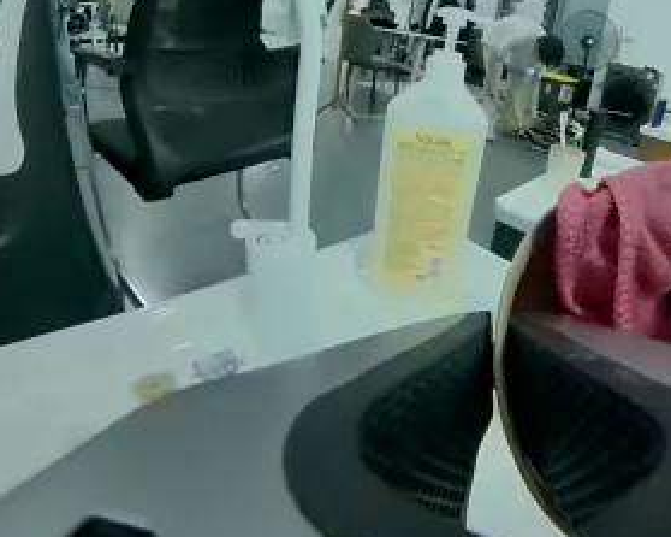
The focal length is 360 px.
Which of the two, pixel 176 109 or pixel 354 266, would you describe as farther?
pixel 176 109

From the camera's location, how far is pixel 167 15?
23.64 inches

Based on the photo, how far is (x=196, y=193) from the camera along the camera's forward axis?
5.427ft

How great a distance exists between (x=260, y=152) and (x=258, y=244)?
0.65 m

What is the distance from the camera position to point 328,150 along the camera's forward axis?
239.3cm

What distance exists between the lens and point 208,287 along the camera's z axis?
0.40 m

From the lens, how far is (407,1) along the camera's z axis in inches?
201.80

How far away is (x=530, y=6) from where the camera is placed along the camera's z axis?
3.85 metres

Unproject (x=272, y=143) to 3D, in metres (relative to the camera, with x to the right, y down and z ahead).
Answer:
(-0.164, -0.293, 0.906)

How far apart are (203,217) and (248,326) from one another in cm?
125.1

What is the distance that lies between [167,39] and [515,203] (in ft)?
2.43

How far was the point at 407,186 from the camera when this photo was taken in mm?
337

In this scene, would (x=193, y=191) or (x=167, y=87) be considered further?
(x=193, y=191)

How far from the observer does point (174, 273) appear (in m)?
1.29

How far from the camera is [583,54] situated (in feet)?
10.81

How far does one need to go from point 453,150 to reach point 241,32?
63.5 centimetres

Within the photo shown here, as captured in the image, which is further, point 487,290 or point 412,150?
point 487,290

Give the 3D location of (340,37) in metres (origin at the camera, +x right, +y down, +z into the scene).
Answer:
(-0.086, -1.885, 2.752)

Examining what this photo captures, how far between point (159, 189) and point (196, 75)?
23.7cm

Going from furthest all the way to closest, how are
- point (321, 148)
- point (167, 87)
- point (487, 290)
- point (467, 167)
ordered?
1. point (321, 148)
2. point (167, 87)
3. point (487, 290)
4. point (467, 167)

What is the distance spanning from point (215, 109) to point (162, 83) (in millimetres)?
127

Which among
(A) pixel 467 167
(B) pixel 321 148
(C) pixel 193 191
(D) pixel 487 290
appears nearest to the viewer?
(A) pixel 467 167

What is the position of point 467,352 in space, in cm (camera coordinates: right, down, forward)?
(3.5, 2.5, 10.2)
